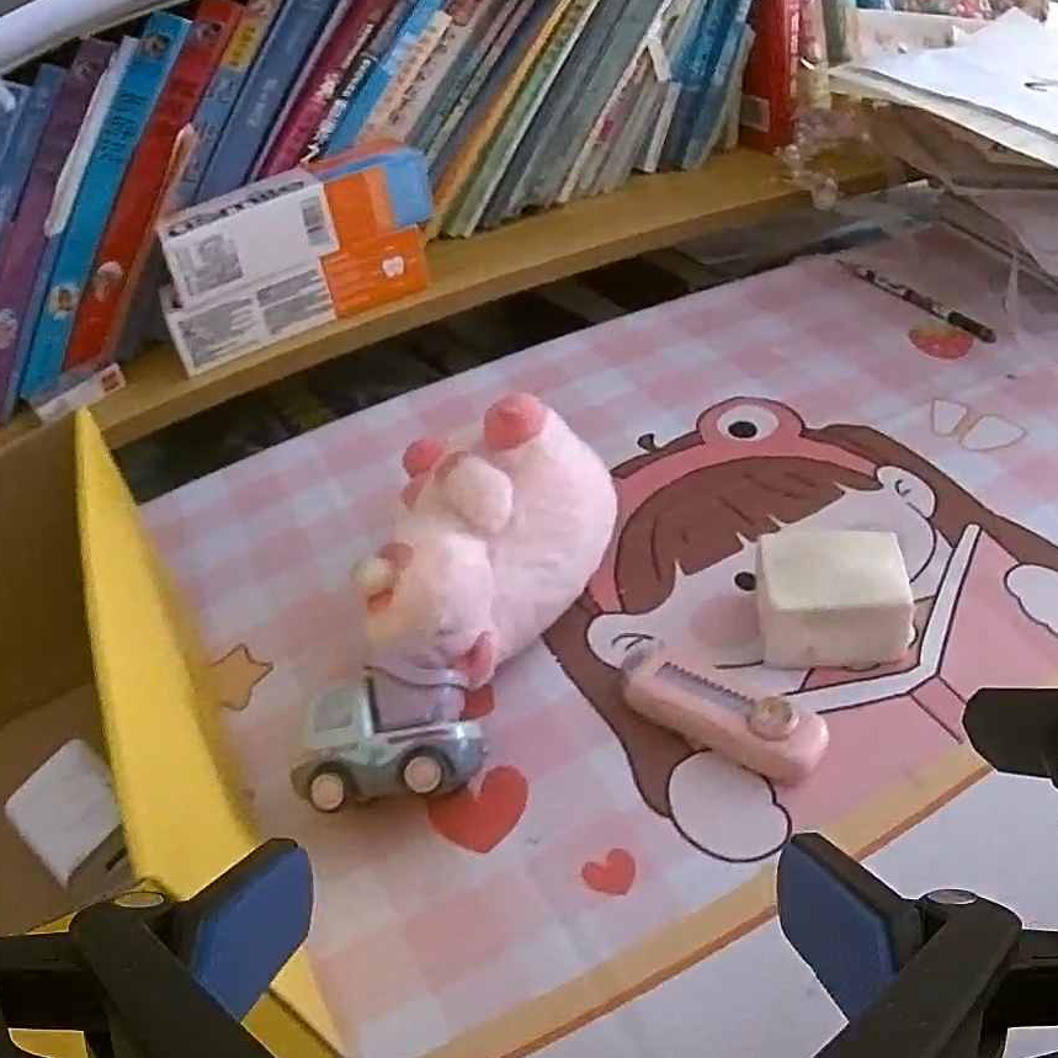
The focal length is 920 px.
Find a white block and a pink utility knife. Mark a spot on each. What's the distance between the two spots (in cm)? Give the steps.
White block: at (835, 581), depth ~ 30.7 cm
Pink utility knife: at (724, 723), depth ~ 29.4 cm
Difference across the image ~ 6.3 cm
Depth difference = 30.7 - 29.4 = 1.3 cm
Total distance = sqrt(difference across the image**2 + depth difference**2) = sqrt(6.3**2 + 1.3**2) = 6.4 cm
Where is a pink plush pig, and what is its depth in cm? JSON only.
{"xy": [496, 532], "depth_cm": 30.7}
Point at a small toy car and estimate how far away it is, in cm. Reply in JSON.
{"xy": [386, 748], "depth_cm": 27.2}
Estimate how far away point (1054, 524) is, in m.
0.35
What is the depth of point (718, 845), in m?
0.28
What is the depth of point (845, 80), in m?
0.42
